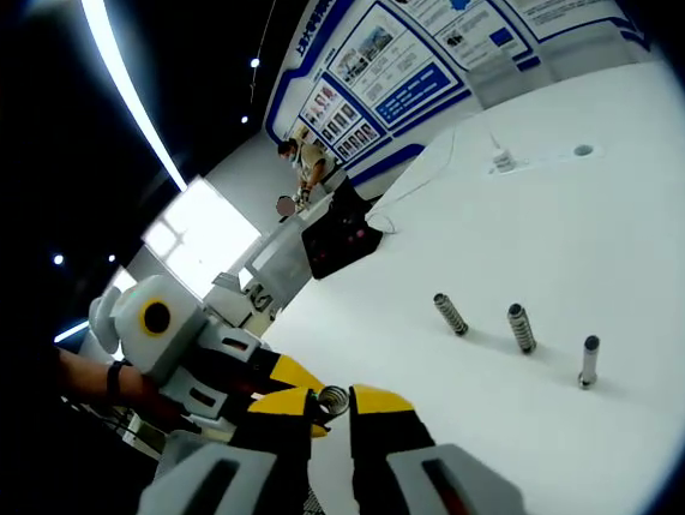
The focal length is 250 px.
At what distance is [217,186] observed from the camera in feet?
13.470

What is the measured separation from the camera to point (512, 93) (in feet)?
3.767

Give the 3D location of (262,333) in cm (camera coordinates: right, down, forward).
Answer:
(-109.3, 102.8, 321.0)

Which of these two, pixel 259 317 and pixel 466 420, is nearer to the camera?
pixel 466 420

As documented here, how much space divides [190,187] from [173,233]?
0.889 meters

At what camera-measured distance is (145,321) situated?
12.7cm

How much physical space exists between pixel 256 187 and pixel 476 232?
4.600 metres

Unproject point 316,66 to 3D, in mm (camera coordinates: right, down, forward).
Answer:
(-284, -2288, 2374)

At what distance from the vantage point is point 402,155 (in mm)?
2854

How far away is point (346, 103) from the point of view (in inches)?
105.06

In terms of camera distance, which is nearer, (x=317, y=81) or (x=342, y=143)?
(x=317, y=81)

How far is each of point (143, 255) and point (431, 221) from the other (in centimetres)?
492.7

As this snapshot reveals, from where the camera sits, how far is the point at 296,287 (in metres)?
1.426

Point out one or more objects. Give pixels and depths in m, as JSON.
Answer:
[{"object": "spring", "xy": [331, 395], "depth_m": 0.131}]

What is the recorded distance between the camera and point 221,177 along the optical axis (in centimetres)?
412.8

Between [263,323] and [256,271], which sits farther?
[263,323]

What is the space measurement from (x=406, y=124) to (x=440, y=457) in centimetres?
287.5

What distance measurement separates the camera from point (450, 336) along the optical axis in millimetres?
247
